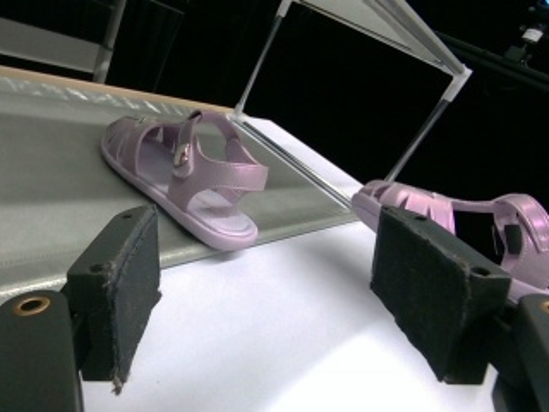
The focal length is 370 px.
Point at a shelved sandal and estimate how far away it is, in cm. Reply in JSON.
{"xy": [198, 184], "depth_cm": 24.9}
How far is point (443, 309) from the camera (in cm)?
7.6
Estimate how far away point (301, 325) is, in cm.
24.3
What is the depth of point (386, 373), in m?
0.24
